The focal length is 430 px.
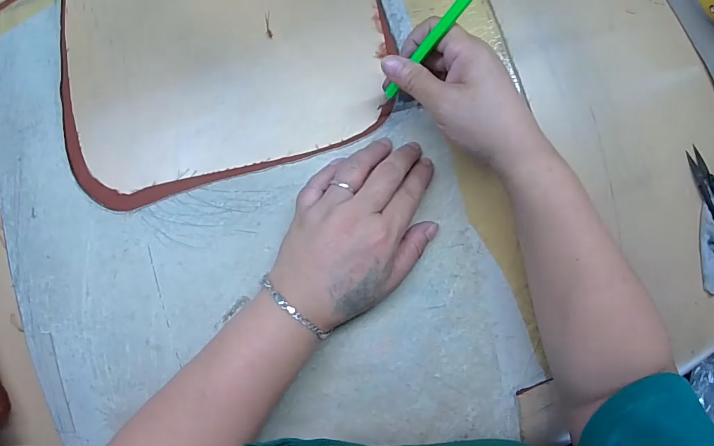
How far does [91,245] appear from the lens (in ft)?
0.988

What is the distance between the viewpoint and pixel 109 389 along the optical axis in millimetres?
300

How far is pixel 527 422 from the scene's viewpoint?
1.026 ft

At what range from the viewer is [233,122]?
31.1cm

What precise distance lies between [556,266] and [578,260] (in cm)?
1.6

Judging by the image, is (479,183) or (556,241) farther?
(479,183)

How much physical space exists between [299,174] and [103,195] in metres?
0.161

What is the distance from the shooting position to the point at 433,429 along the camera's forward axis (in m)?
0.310

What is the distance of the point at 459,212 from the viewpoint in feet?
1.037

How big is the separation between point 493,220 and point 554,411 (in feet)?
0.571

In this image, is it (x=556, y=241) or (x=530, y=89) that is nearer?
(x=556, y=241)

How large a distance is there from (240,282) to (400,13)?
24.3cm

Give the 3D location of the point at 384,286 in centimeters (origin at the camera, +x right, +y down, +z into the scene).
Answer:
(1.8, 4.1, 28.0)

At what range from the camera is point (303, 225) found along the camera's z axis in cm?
28.2

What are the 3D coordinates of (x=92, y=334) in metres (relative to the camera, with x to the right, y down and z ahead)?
(-0.216, 0.094, 0.300)

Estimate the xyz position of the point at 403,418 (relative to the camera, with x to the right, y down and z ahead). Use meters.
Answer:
(0.038, 0.151, 0.310)

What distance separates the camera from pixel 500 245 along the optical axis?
314 millimetres

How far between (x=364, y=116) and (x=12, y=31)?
0.362 metres

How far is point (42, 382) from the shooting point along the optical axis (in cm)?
29.4

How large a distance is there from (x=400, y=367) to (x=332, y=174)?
149 mm
